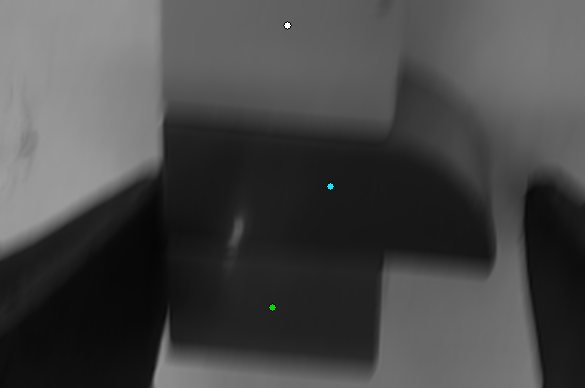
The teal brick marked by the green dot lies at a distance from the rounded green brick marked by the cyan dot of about 2.2 cm.
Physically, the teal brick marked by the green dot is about 3.1 cm in length.
